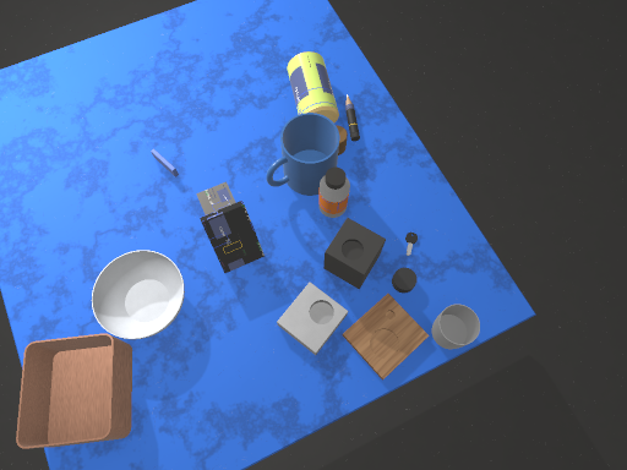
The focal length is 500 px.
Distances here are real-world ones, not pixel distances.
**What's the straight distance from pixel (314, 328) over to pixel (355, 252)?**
~4.9 inches

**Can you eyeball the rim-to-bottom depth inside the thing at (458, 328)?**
~2.0 inches

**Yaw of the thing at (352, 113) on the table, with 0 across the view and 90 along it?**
~82°

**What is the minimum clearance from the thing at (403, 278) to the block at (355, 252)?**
~1.3 inches

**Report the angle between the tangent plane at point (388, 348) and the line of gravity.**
~89°

